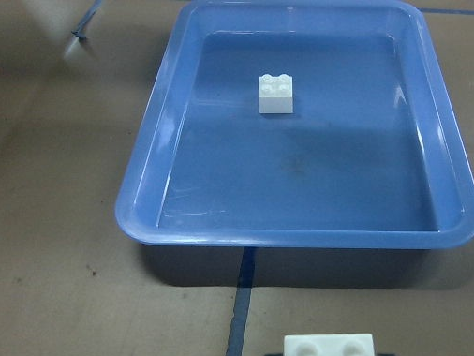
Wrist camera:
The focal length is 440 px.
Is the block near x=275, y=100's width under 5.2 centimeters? Yep
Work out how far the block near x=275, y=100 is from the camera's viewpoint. 41.0 centimeters
